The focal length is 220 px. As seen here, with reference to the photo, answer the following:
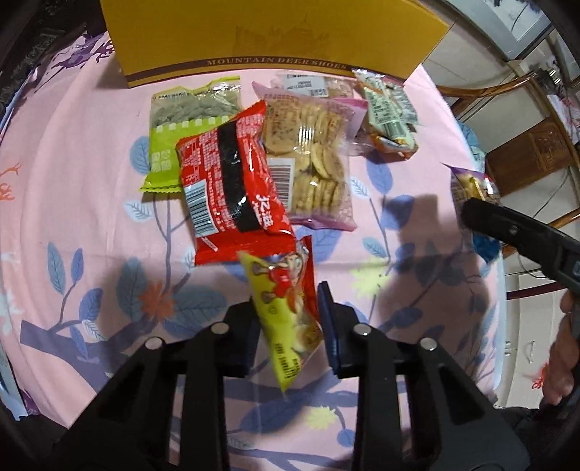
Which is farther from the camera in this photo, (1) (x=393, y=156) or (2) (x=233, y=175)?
(1) (x=393, y=156)

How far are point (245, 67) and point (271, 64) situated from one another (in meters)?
0.026

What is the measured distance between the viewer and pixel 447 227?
17.9cm

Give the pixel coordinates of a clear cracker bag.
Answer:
[311, 155]

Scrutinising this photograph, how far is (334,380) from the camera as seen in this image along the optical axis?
128mm

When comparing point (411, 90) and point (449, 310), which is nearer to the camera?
point (449, 310)

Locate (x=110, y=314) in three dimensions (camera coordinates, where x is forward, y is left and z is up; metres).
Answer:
(0.109, 0.124, -0.058)

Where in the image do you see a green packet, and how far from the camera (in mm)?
(188, 119), 136 mm

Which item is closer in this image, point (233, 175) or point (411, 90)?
point (233, 175)

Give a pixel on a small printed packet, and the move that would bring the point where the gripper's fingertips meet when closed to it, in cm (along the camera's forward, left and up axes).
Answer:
(388, 112), offset (1.7, -7.9, 13.0)

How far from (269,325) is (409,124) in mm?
244

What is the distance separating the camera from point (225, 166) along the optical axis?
106 millimetres

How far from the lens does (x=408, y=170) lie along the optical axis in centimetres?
18.5

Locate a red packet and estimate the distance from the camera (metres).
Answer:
(232,188), 0.105 metres

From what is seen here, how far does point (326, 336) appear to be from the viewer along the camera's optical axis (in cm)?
8.2

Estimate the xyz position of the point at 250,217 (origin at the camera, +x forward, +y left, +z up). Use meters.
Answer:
(0.108, 0.019, 0.006)

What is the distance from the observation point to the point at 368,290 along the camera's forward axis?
149 mm

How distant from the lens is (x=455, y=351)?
15.1 cm

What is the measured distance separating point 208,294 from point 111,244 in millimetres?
82

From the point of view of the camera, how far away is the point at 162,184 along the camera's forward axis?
0.128 meters

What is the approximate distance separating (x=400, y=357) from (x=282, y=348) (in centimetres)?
4.9
